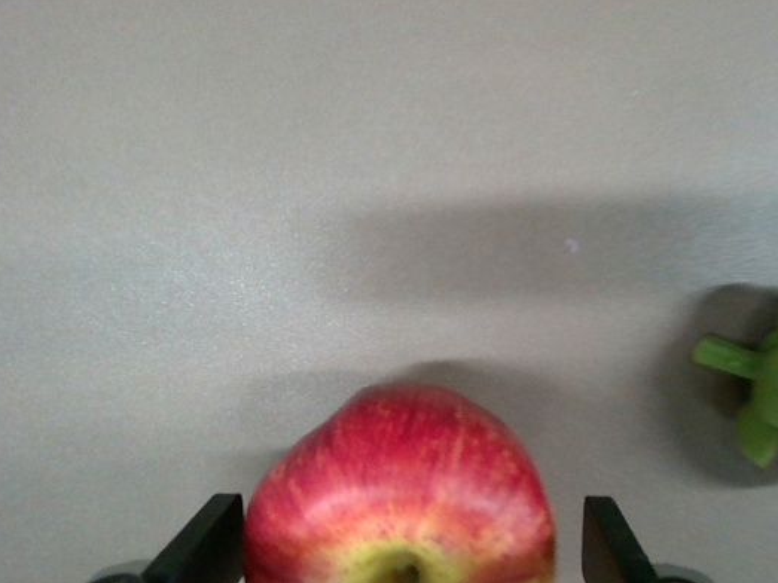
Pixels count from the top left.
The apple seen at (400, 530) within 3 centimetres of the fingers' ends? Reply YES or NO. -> NO
